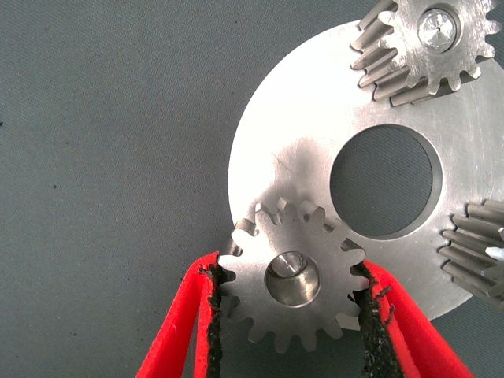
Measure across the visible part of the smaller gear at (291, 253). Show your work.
Real size: about 3.7 cm
Edges: (288, 202), (297, 335)
Apparent size = sqrt((297 - 288)^2 + (335 - 202)^2) = 133 px
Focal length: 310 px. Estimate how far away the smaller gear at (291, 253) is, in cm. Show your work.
Depth = focal length * real size / apparent size = 310 * 3.7 / 133 = 8.6 cm
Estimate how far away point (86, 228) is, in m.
0.138
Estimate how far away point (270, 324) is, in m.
0.084
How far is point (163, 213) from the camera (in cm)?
13.9
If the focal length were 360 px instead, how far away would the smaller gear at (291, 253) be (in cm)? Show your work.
Depth = focal length * real size / apparent size = 360 * 3.7 / 133 = 10.0 cm
